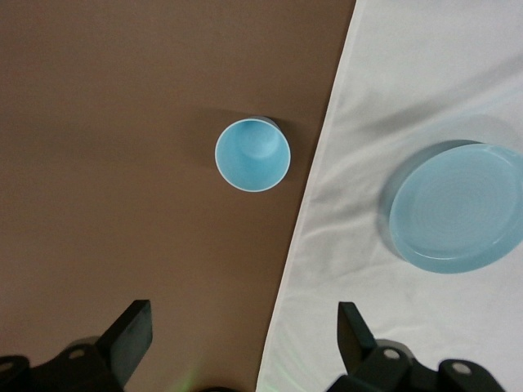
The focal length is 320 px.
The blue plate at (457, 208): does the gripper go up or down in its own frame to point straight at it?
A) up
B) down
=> A) up
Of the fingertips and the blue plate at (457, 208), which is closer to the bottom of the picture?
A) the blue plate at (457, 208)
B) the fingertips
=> B) the fingertips
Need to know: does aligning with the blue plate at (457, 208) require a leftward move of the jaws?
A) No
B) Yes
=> A) No
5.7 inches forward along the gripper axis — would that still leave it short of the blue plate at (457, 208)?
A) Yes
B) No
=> A) Yes
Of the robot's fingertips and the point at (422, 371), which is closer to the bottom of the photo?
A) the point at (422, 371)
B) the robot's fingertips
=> A) the point at (422, 371)
